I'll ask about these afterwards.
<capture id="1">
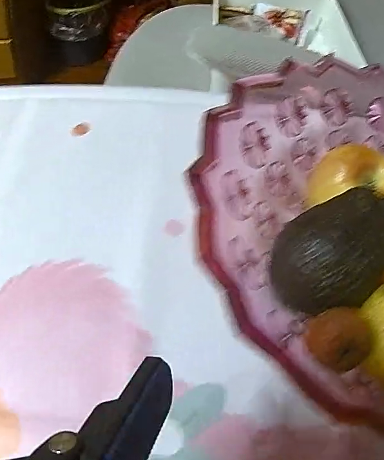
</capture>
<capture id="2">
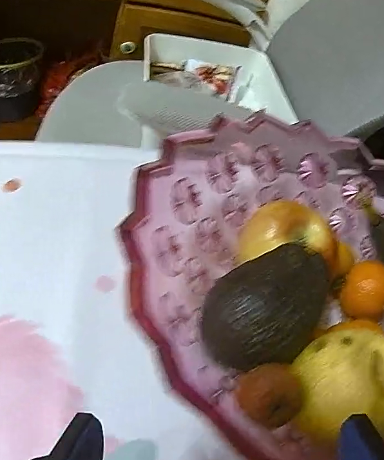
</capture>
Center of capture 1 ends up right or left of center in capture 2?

Left.

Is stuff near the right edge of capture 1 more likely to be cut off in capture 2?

No.

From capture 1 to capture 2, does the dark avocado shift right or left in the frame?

Left.

